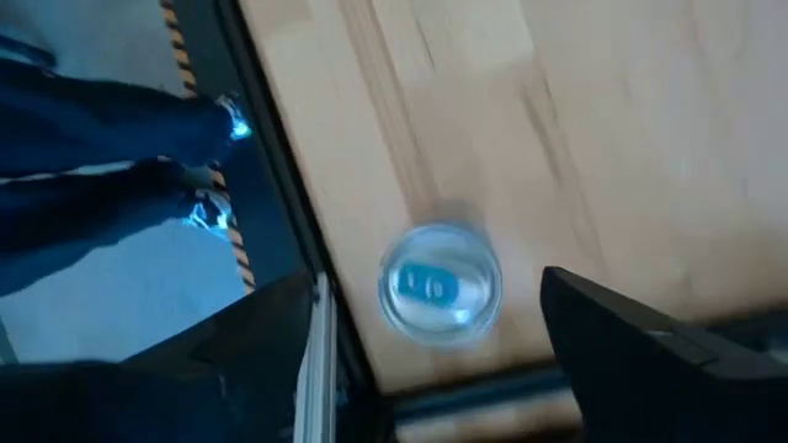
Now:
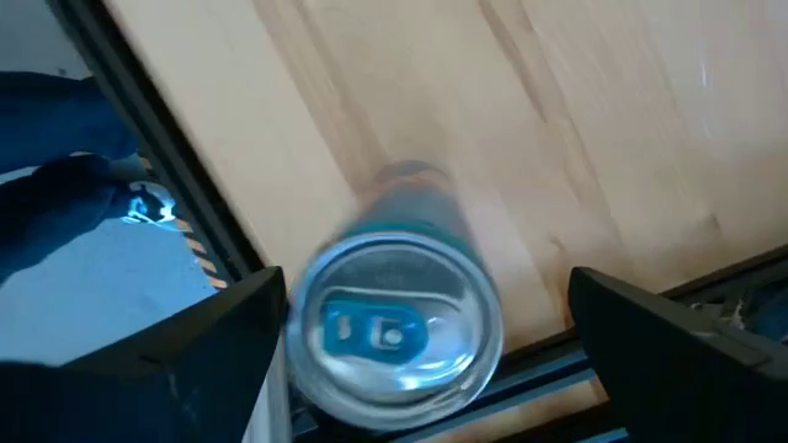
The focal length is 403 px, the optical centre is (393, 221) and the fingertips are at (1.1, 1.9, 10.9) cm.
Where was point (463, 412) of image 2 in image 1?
[469, 406]
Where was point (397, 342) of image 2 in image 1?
[439, 294]
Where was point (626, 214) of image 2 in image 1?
[619, 267]
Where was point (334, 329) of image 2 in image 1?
[405, 279]
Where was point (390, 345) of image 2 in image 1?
[435, 294]
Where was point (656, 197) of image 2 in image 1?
[644, 256]
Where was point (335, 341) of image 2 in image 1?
[405, 286]
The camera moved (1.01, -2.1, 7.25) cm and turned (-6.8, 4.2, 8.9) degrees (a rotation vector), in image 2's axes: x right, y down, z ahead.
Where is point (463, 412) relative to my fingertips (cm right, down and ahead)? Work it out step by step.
Same point in image 1: (469, 406)
Lens distortion: small
Without the rotation = (469, 406) rotated by (6.8, -4.2, -8.9) degrees = (459, 338)
Shift in y = 338 − 412 = -74 px
Pixels from centre = 338 − 221 = 117 px
Depth = (focal length × move down − pixels from centre × move ahead) / shift = (403 × (-2.1) − 117 × 7.25) / (-74) = (-846.3 − 848.25) / (-74) = -1694.55 / (-74) = 22.9 cm
Right of the camera = (x − centre x) × depth / focal length = (463 − 393) × 22.9 / 403 = 4.0 cm
Down from the camera = (y − centre y) × depth / focal length = (412 − 221) × 22.9 / 403 = 10.9 cm
Offset = (right, down, depth) − fingertips = (4.0, 10.9, 22.9) − (1.1, 1.9, 10.9) = (2.9, 9.0, 12.0) cm
If I closed now, would that point be between the fingertips? no
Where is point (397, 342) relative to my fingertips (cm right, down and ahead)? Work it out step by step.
Same point in image 1: (439, 294)
Lens distortion: small
Without the rotation = (439, 294) rotated by (6.8, -4.2, -8.9) degrees = (416, 240)
Shift in y = 240 − 342 = -102 px
Pixels from centre = 240 − 221 = 19 px
Depth = (focal length × move down − pixels from centre × move ahead) / shift = (403 × (-2.1) − 19 × 7.25) / (-102) = (-846.3 − 137.75) / (-102) = -984.05 / (-102) = 9.6 cm
Right of the camera = (x − centre x) × depth / focal length = (397 − 393) × 9.6 / 403 = 0.1 cm
Down from the camera = (y − centre y) × depth / focal length = (342 − 221) × 9.6 / 403 = 2.9 cm
Offset = (right, down, depth) − fingertips = (0.1, 2.9, 9.6) − (1.1, 1.9, 10.9) = (-1.0, 1.0, -1.3) cm
If I closed now, would that point be between the fingertips? yes
